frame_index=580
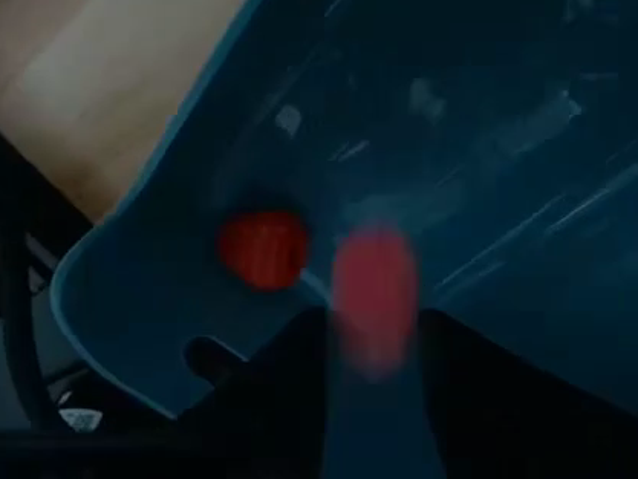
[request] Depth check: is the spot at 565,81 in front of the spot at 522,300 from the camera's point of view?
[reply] yes
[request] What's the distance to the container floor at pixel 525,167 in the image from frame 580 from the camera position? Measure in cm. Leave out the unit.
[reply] 12.7
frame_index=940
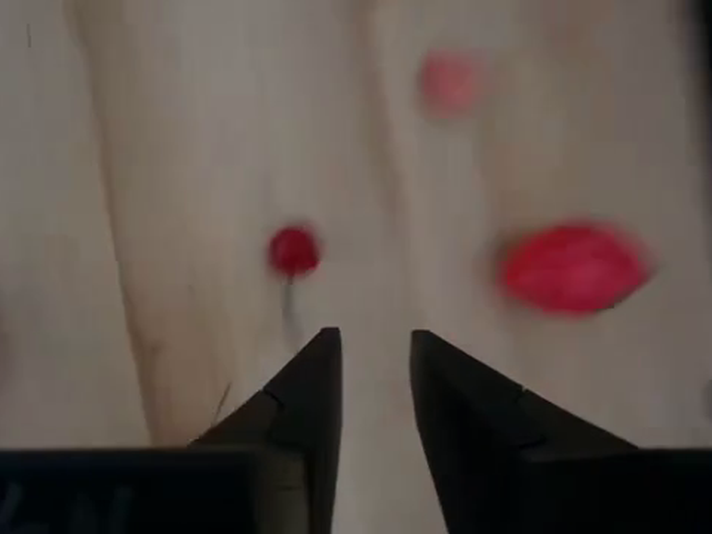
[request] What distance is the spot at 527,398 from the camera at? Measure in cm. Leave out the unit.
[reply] 7.3
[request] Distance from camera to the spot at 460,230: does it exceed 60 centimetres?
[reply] no
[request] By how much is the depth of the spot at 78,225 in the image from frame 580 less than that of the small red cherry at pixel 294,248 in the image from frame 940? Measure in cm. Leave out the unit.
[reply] 4.2
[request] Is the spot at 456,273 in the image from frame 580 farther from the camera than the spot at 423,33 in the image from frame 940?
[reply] no
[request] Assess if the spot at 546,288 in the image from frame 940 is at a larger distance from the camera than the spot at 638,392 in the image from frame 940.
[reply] no
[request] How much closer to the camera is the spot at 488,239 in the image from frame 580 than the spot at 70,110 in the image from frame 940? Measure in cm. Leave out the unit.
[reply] 6.7
